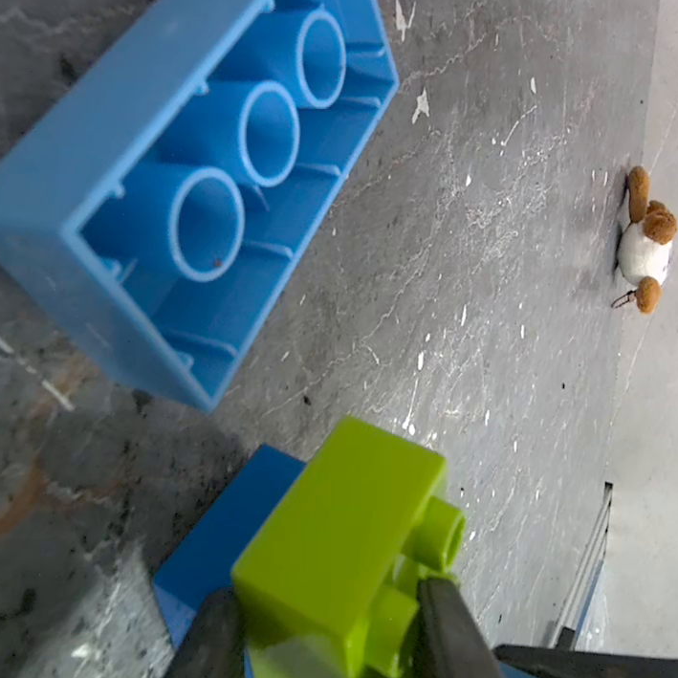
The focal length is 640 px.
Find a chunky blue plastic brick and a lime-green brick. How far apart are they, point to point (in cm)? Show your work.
Chunky blue plastic brick: at (155, 203), depth ≈ 7.2 cm
Lime-green brick: at (360, 534), depth ≈ 9.1 cm
Difference across the image ≈ 4.8 cm
Depth difference = 9.1 − 7.2 = 1.9 cm
Total distance = √(difference across the image² + depth difference²) = √(4.8² + 1.9²) = 5.2 cm
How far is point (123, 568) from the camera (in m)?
0.103
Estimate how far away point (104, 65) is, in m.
0.080
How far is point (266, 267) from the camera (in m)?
0.091
